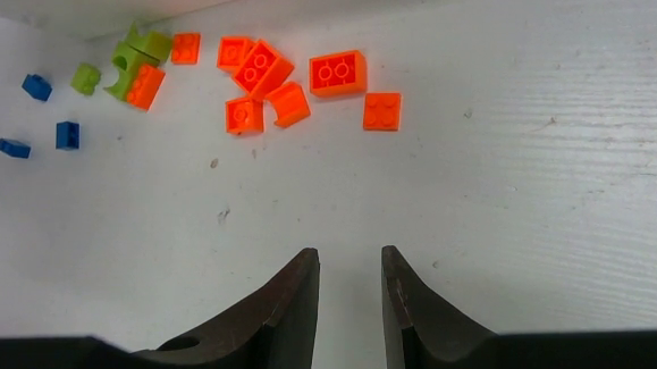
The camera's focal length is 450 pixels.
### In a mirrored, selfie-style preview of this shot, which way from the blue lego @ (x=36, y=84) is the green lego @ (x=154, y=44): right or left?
left

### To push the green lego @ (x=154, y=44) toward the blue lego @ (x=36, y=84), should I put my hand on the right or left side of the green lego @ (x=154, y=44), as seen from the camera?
right

